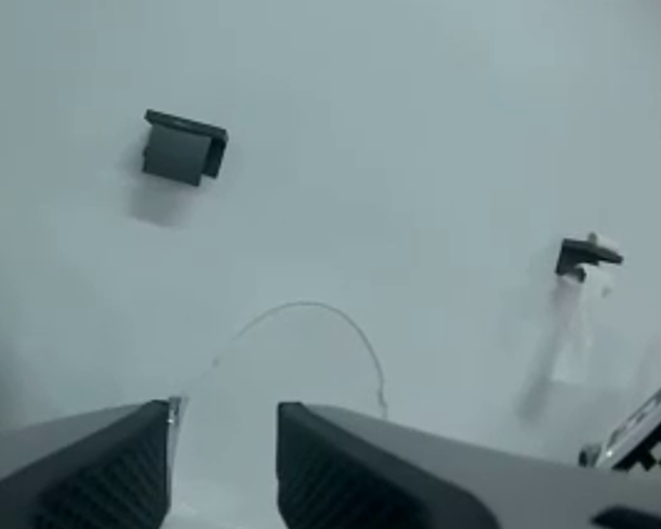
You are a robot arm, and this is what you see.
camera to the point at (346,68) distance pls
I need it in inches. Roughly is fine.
Around 33 in.
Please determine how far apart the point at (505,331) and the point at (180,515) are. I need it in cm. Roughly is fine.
Around 92 cm.
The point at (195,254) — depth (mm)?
Around 823 mm.
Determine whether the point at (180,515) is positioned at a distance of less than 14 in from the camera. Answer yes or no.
No.
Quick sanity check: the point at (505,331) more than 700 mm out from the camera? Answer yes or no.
Yes.
